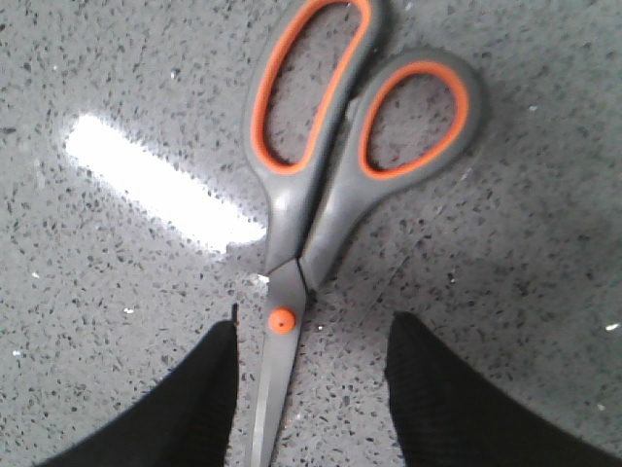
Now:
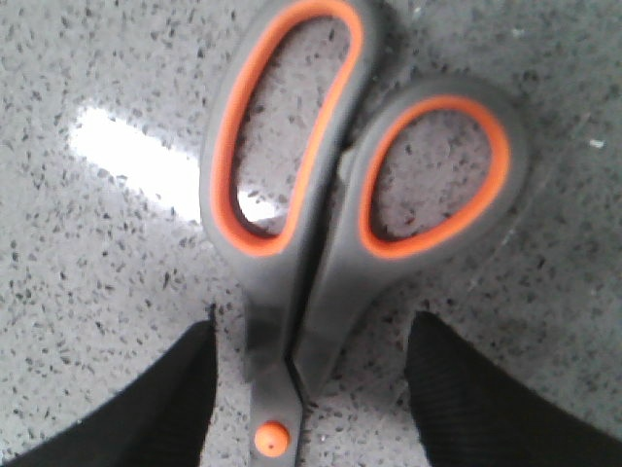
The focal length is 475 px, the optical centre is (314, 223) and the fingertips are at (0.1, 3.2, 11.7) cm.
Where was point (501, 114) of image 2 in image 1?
[464, 79]
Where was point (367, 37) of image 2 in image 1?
[374, 16]
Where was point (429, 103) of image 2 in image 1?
[414, 66]
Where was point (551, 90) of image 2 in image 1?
[501, 67]
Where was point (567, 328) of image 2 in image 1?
[506, 245]
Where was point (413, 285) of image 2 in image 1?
[395, 208]
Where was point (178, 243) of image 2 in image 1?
[219, 168]
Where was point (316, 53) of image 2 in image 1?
[334, 29]
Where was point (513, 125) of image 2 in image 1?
[473, 88]
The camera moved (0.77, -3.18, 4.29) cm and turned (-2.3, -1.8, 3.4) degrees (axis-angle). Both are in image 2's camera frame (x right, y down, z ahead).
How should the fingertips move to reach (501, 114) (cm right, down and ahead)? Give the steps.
Match in image 1: (464, 79)
Lens distortion: small
With the camera's turn undone = (464, 79) rotated by (2.3, 1.8, -3.4) degrees = (473, 47)
Shift in y = 47 - 114 = -67 px
Pixels from centre = 47 - 223 = -176 px
Depth = (focal length · move down - pixels from centre · move ahead) / shift = (475 · (-3.18) - (-176) · 4.29) / (-67) = (-1510.5 - (-755.04)) / (-67) = -755.46 / (-67) = 11.3 cm
Right of the camera = (x - centre x) · depth / focal length = (501 - 314) · 11.3 / 475 = 4.4 cm
Down from the camera = (y - centre y) · depth / focal length = (114 - 223) · 11.3 / 475 = -2.6 cm
From the fingertips = (right, down, depth) - fingertips = (4.4, -2.6, 11.3) - (0.1, 3.2, 11.7) = (4.3, -5.8, -0.4) cm
Is that point where the fingertips would close? no
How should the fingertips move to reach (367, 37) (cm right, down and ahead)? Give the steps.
Match in image 1: (374, 16)
Lens distortion: small
With the camera's turn undone = (374, 16) rotated by (2.3, 1.8, -3.4) degrees = (377, -12)
Shift in y = -12 - 37 = -49 px
Pixels from centre = -12 - 223 = -235 px
Depth = (focal length · move down - pixels from centre · move ahead) / shift = (475 · (-3.18) - (-235) · 4.29) / (-49) = (-1510.5 - (-1008.15)) / (-49) = -502.35 / (-49) = 10.3 cm
Right of the camera = (x - centre x) · depth / focal length = (367 - 314) · 10.3 / 475 = 1.1 cm
Down from the camera = (y - centre y) · depth / focal length = (37 - 223) · 10.3 / 475 = -4.0 cm
From the fingertips = (right, down, depth) - fingertips = (1.1, -4.0, 10.3) - (0.1, 3.2, 11.7) = (1.0, -7.2, -1.4) cm
Is that point where the fingertips would close? no
